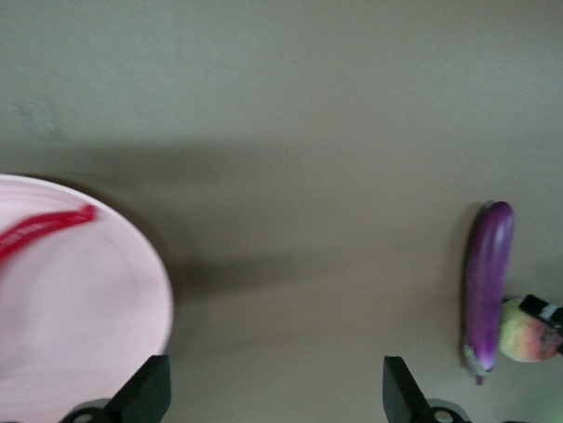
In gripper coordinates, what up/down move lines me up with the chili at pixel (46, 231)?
0.052 m up
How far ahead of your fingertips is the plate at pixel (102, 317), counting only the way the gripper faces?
approx. 0.118 m
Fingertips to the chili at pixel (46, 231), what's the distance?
approx. 0.200 m
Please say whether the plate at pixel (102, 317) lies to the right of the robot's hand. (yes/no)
no
